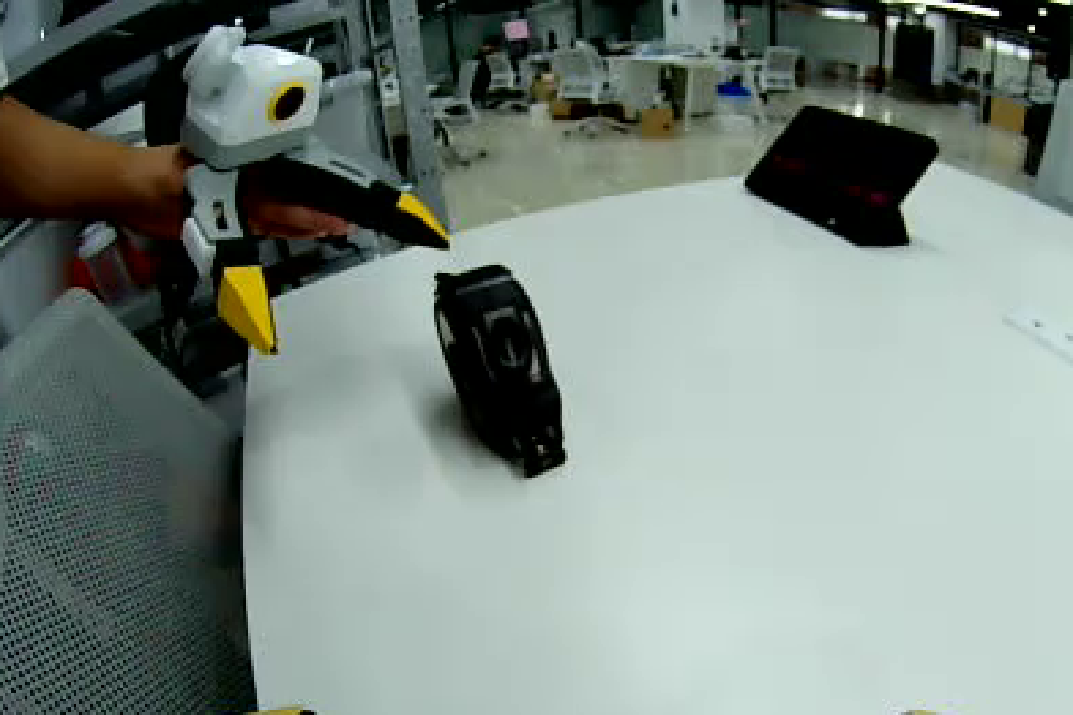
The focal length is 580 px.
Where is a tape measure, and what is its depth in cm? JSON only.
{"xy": [501, 364], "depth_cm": 27.6}
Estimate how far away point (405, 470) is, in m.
0.302
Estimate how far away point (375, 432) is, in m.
0.329
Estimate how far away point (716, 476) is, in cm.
28.8
